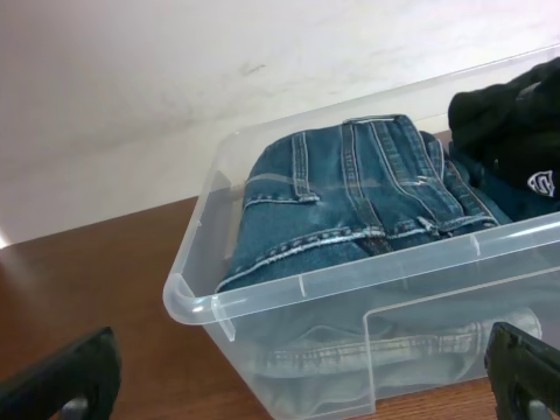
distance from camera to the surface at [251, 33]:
54.1 cm.
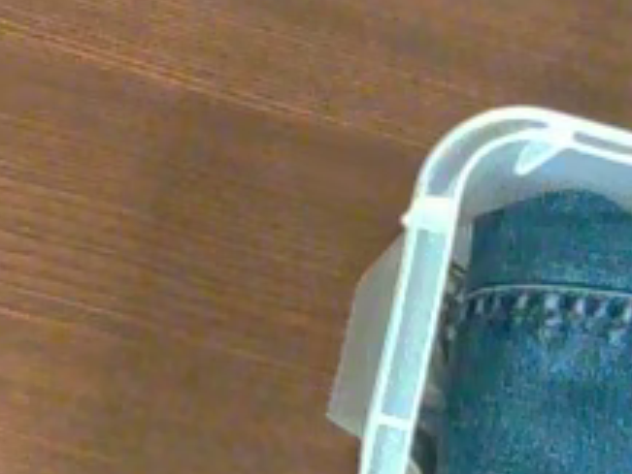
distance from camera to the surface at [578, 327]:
26.8 cm.
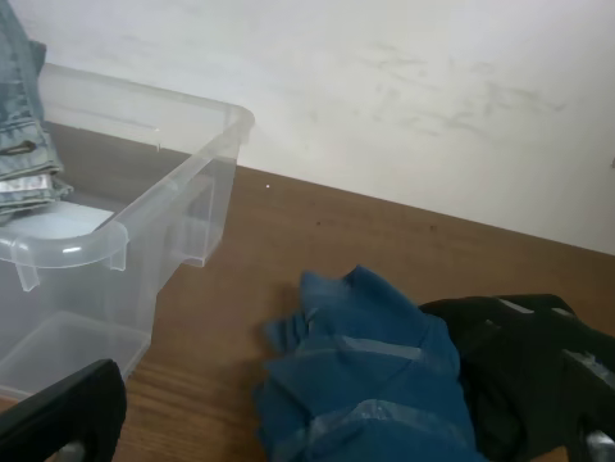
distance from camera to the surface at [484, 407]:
26.7 cm.
